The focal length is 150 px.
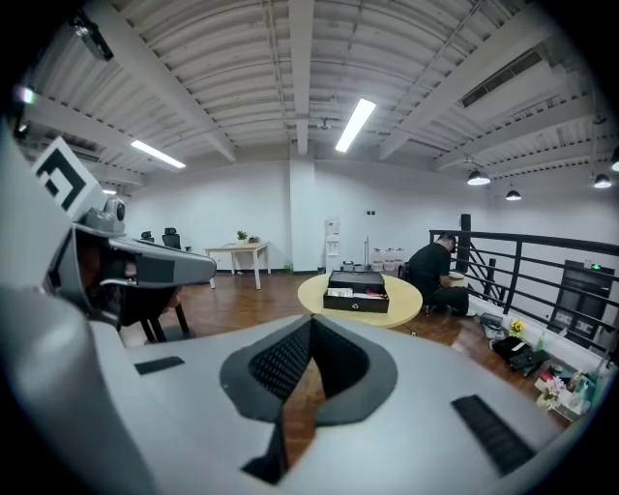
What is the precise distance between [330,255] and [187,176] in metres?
4.128

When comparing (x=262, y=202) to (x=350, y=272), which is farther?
(x=262, y=202)

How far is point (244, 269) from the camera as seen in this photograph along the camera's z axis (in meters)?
3.260

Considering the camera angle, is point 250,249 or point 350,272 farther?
point 250,249

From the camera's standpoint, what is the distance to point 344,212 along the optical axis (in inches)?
125.82

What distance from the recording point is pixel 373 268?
10.421ft

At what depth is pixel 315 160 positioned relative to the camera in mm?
3035

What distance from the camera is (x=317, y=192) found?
313.5cm

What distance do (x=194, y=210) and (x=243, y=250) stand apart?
86.44 inches

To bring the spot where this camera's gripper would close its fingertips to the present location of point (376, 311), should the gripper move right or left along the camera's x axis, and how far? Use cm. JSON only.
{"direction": "right", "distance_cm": 24.1}

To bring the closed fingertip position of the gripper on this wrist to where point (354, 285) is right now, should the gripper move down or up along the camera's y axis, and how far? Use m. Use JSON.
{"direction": "down", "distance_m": 0.118}

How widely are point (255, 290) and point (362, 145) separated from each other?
3.818m

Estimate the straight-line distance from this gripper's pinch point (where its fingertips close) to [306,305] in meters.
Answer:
0.473

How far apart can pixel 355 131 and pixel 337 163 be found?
141.1 cm

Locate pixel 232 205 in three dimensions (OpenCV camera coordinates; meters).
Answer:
(-1.802, -0.924, 3.089)

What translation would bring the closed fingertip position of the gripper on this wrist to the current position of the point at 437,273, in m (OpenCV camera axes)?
(1.327, 0.237, 1.114)

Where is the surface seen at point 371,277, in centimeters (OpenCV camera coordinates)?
(27.8, 14.8, 62.4)

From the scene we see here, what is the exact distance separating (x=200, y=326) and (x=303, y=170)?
10.372 feet

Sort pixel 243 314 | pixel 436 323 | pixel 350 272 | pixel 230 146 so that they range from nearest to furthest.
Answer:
pixel 350 272
pixel 436 323
pixel 243 314
pixel 230 146

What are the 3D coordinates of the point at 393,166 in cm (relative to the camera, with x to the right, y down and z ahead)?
(204.8, -194.7, 307.9)

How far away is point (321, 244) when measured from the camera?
3246mm

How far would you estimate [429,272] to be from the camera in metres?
1.255

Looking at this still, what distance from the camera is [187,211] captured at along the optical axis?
9.967 ft

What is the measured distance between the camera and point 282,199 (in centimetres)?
313.2

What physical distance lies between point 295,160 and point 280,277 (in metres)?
2.534

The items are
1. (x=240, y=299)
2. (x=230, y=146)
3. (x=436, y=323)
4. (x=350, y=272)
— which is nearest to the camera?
(x=350, y=272)

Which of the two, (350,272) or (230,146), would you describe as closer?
(350,272)
